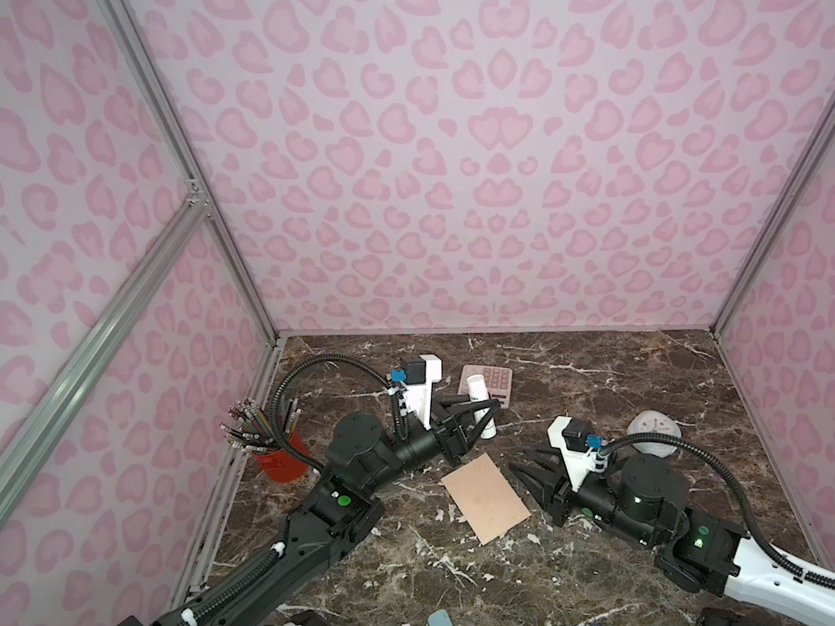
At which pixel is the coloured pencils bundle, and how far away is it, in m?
(248, 427), 0.860 m
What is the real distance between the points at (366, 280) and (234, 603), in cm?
83.0
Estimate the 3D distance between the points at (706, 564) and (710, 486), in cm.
49.0
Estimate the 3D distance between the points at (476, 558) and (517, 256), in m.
0.664
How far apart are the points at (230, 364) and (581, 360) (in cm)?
84.3
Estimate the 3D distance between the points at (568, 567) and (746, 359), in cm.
71.6
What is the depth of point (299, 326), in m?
1.265
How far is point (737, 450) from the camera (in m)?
1.001
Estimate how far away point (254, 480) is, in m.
0.971
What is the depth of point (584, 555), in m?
0.863
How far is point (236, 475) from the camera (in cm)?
99.6
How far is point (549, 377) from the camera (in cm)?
113.6
